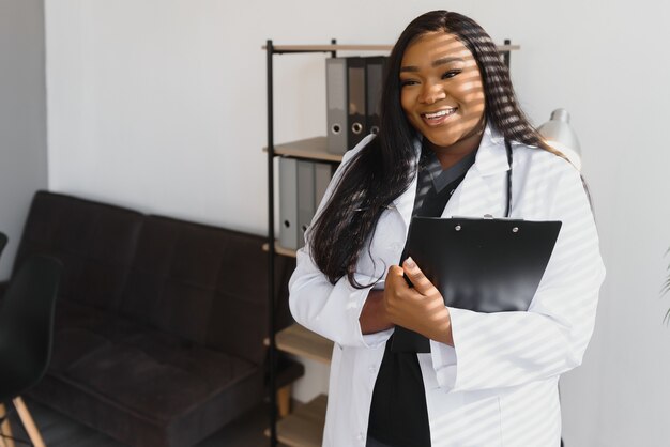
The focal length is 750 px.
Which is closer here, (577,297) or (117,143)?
(577,297)

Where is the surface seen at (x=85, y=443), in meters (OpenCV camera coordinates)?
(-1.01, 0.89, 3.03)

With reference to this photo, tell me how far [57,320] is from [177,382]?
3.00 ft

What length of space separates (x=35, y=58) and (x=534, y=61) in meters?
2.74

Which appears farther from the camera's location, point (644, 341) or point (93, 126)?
point (93, 126)

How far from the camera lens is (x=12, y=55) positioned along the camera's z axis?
3859 mm

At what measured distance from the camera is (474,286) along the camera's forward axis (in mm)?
1353

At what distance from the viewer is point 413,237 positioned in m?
1.29

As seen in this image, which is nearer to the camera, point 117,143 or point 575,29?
point 575,29

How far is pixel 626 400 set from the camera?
239 centimetres

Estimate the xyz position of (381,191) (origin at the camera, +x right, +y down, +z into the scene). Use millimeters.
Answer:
(94, -64, 1517)

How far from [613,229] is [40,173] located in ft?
10.0

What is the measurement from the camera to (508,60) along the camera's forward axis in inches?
92.1

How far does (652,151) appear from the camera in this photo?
2.21m

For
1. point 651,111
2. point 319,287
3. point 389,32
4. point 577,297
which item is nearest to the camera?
point 577,297

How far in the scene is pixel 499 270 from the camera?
4.37ft

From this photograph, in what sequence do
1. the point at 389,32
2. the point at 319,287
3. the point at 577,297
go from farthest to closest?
the point at 389,32
the point at 319,287
the point at 577,297

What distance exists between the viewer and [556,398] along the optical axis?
4.98ft

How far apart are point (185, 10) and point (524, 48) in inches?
64.0

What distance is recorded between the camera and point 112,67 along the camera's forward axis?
3.72 meters

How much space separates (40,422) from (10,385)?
0.90m

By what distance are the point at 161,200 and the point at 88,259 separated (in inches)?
18.1

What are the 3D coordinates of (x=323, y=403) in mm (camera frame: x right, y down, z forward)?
(-45, 723, 3012)
